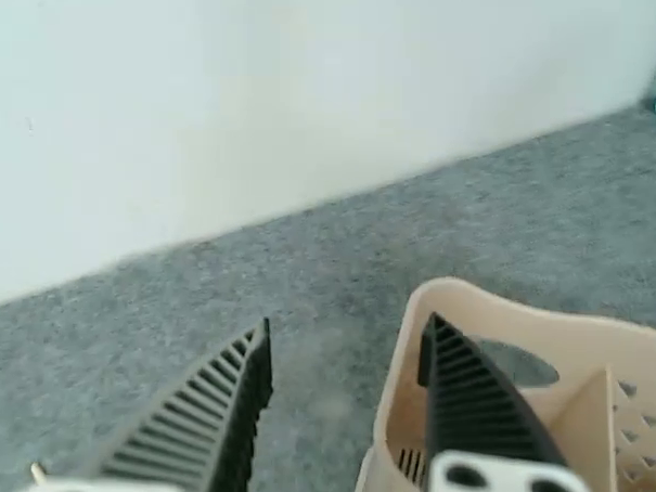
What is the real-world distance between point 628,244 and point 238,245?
0.330m

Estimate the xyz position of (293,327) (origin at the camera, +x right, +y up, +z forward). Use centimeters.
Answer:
(-2.6, -6.2, 37.2)

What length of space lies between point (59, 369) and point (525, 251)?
1.231ft

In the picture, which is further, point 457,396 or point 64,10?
point 64,10

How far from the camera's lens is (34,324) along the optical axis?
0.373m

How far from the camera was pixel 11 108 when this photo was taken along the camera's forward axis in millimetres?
295

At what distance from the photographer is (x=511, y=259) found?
1.349 feet

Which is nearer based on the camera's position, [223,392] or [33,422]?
[223,392]

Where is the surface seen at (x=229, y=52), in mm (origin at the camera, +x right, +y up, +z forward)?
(-65, 127, 325)

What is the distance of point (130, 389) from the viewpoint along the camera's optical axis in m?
0.341

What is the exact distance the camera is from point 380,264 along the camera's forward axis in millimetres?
407

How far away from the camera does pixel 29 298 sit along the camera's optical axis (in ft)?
1.266

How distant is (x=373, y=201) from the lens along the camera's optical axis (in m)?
0.449

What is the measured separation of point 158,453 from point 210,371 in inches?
0.87

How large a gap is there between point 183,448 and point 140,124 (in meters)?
0.297

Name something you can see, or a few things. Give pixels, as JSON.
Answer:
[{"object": "pale wall", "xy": [301, 87]}]

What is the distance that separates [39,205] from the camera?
1.169ft

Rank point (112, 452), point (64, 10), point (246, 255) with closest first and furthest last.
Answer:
point (112, 452), point (64, 10), point (246, 255)
